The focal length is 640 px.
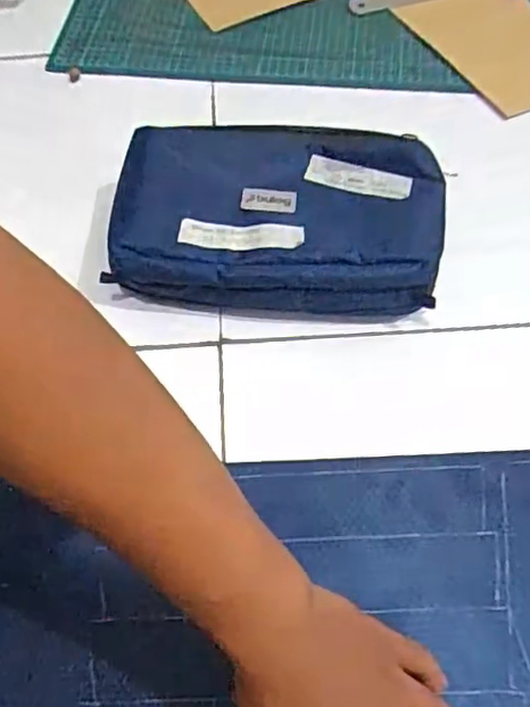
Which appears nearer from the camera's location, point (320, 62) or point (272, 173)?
point (272, 173)

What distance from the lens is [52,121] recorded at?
75.0 centimetres

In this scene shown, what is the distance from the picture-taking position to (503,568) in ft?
1.42

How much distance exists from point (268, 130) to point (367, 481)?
304mm

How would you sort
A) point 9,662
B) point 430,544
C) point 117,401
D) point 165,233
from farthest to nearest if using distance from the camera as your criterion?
1. point 165,233
2. point 430,544
3. point 9,662
4. point 117,401

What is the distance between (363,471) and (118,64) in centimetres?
53.8

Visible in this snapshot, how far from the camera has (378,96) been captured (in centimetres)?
68.4

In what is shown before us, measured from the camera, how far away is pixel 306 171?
54.6 cm

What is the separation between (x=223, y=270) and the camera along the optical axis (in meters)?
0.50

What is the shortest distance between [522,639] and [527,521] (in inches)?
3.03

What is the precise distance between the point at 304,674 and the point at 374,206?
14.34 inches

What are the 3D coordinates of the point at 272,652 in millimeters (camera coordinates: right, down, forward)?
(3, 139, 294)

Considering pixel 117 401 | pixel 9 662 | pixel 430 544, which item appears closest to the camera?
pixel 117 401

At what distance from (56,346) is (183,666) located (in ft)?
0.85

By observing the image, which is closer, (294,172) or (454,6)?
(294,172)

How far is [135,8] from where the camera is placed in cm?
76.1

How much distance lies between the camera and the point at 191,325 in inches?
20.98

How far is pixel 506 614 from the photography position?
0.42 meters

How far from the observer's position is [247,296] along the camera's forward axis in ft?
1.68

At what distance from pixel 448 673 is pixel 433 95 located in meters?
0.55

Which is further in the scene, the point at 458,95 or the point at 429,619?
the point at 458,95

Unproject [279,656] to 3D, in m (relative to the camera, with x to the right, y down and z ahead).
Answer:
(0.006, 0.141, 0.295)

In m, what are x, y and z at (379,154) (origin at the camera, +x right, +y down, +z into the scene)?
(0.094, -0.166, 0.540)
